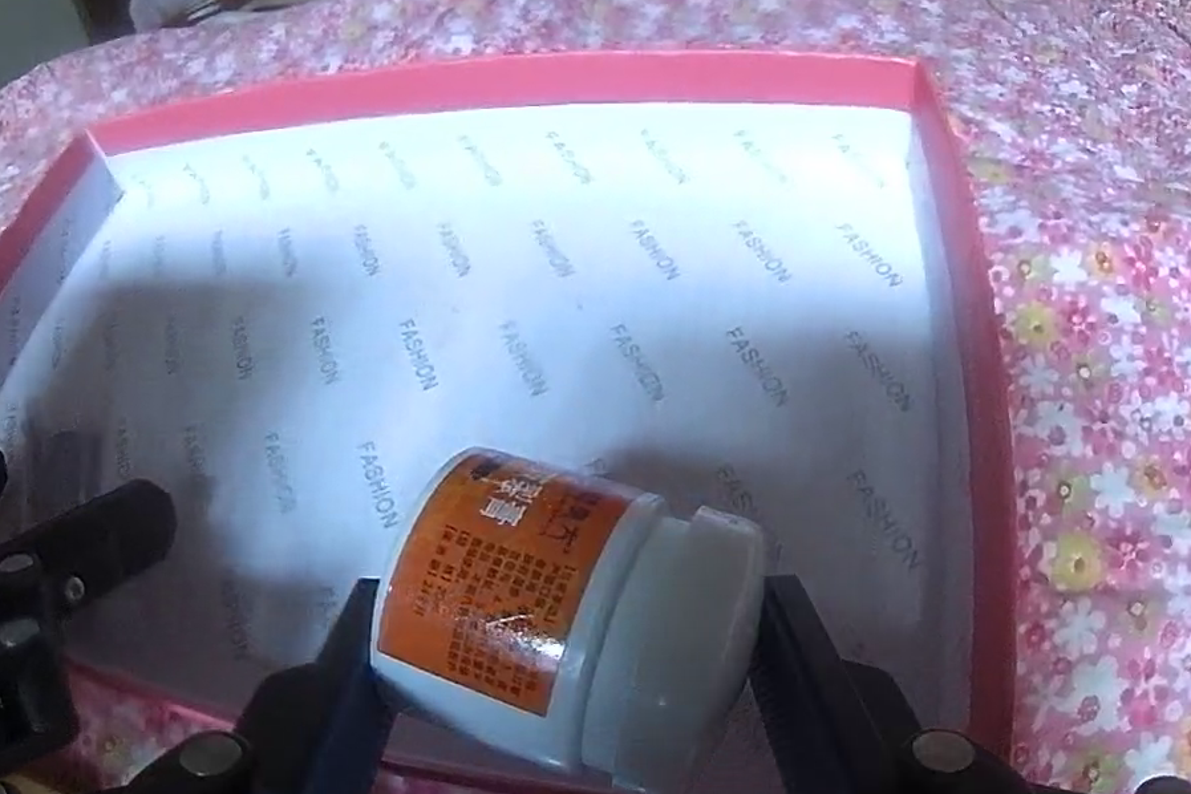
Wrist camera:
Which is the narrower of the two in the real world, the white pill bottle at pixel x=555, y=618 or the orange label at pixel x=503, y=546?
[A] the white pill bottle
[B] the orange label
[B]
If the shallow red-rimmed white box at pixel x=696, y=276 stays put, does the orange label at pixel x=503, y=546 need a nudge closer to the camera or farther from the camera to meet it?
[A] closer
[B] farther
[B]
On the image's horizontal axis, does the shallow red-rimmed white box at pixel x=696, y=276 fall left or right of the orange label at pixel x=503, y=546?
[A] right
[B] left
[A]
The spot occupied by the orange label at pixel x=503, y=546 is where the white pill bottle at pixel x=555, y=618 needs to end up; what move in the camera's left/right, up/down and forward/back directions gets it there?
Left 0.007 m; up 0.008 m; forward 0.005 m
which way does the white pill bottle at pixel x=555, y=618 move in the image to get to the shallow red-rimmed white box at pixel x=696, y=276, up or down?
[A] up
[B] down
[A]
